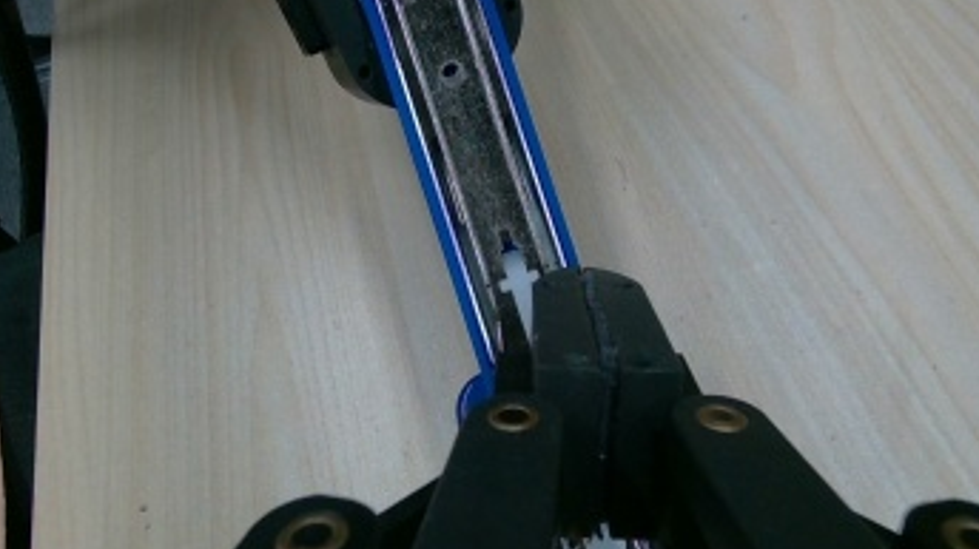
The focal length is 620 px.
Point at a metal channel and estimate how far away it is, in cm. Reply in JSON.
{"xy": [448, 61], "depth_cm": 13.5}
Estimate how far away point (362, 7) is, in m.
0.132
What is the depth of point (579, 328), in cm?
8.7
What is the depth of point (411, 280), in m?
0.177
